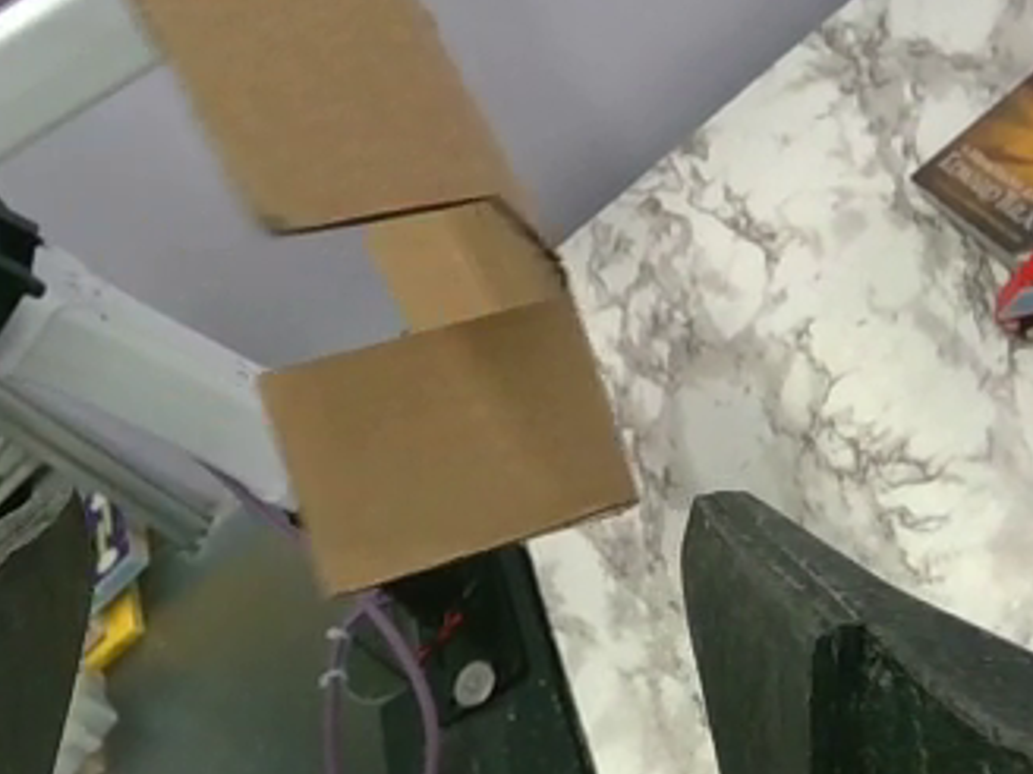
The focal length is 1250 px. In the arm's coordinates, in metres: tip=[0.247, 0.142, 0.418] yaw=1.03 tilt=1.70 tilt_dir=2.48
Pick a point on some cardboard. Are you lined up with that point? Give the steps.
Cardboard: pixel (448, 442)
Spot straight below the gripper: (387, 507)
Gap right in the picture ≈ 0.013 m
Gap up in the picture ≈ 0.000 m
Picture right, in the arm's axes = (cos(yaw), sin(yaw)) = (cos(1.03), sin(1.03)) = (0.515, 0.857)
Picture up, in the arm's axes = (-sin(yaw), cos(yaw)) = (-0.857, 0.515)
Move = gap right · picture right + gap up · picture up = 0.013 · (0.515, 0.857) + 0.000 · (-0.857, 0.515) = (0.007, 0.011) m
New position = tip + move = (0.247, 0.142) + (0.007, 0.011) = (0.254, 0.153) m
Distance to move = √(0.007² + 0.011²) = 0.013 m
Lined up (within 0.02 m)? 0.013 < 0.02, so yes
